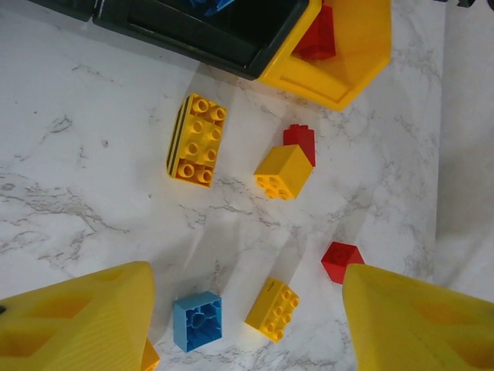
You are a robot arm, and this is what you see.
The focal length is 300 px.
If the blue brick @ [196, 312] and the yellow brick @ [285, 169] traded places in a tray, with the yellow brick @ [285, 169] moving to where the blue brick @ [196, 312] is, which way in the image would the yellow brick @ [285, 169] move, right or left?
Left.
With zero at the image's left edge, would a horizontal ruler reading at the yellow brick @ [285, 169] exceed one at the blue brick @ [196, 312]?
Yes.
